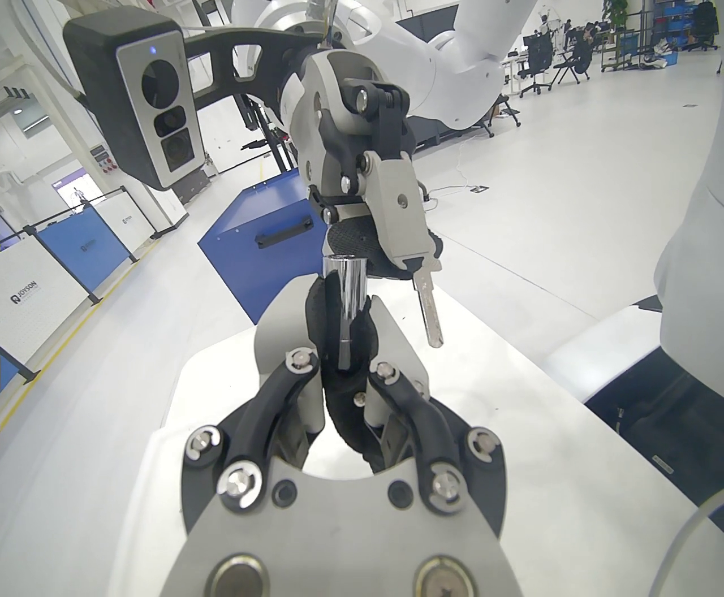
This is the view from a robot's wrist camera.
Q: How far away from the viewer does point [76, 341] sit? No need to be exact. Write numbers in words.
A: Two hundred seventy-four centimetres
Q: how far away is point [197, 254] from the camera in this shot
No need to be exact. Write numbers in words.
A: Three hundred sixty-nine centimetres
Q: Compute the depth of the lock at pixel [346, 294] in camera coordinates. No need to be exact. Write numbers in words.
A: Eleven centimetres
